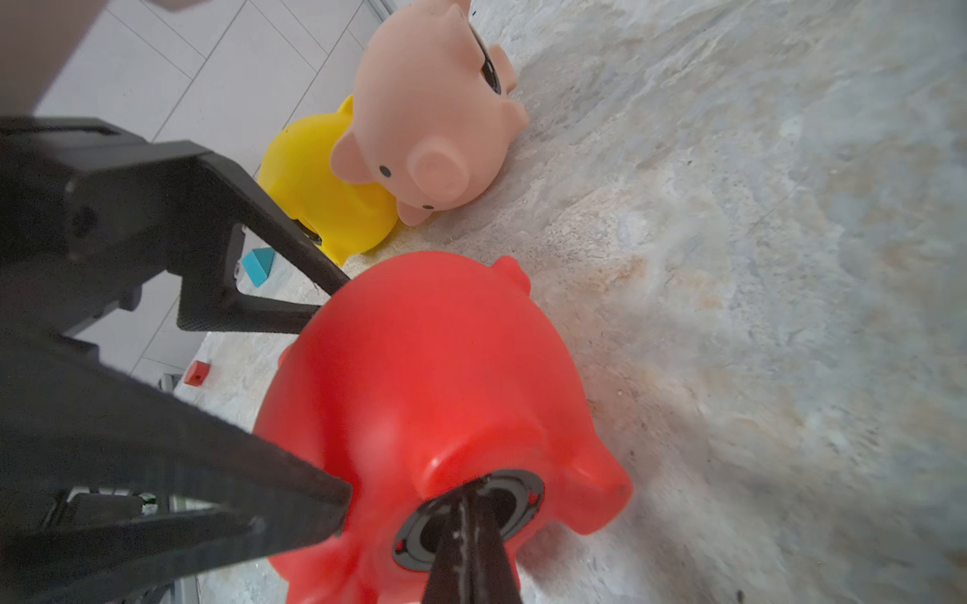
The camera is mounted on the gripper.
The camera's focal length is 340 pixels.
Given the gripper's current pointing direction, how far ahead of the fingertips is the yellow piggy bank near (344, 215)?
I'd say 19.8 centimeters.
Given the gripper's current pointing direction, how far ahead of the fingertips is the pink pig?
I'd say 15.5 centimeters.
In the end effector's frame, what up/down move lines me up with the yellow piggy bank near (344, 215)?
The up/down move of the end effector in its own frame that lines it up with the yellow piggy bank near (344, 215) is 4.0 centimeters up.
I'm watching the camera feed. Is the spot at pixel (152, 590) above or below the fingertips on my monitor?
The spot at pixel (152, 590) appears below the fingertips in the photo.
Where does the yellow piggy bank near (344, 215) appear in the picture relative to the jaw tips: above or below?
In the picture, the yellow piggy bank near (344, 215) is above the jaw tips.
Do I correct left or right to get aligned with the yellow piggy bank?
I'd say left.
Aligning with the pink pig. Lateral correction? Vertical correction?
I'd say 1.9 centimeters to the left and 9.5 centimeters up.
